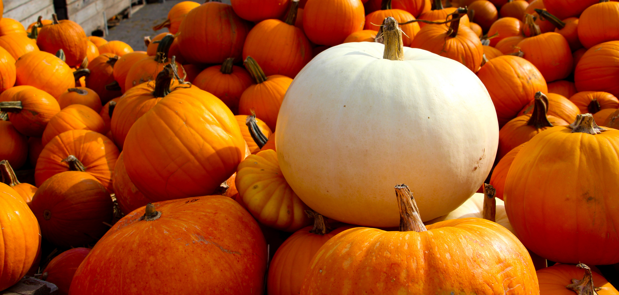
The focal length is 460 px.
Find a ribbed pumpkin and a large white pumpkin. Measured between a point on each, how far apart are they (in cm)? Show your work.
Ribbed pumpkin: pixel (183, 146), depth ≈ 89.4 cm
Large white pumpkin: pixel (385, 133), depth ≈ 71.3 cm
Offset in the image plane ≈ 36.4 cm
Depth offset = 89.4 - 71.3 = 18.1 cm
Distance = √(offset in the image plane² + depth offset²) = √(36.4² + 18.1²) = 40.7 cm
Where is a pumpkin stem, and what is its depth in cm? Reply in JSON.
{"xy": [408, 210], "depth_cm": 60.9}
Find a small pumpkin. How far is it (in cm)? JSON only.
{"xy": [72, 209], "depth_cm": 113.2}
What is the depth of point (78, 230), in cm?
115.0
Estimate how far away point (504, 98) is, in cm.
139.0
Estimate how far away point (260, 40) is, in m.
1.567
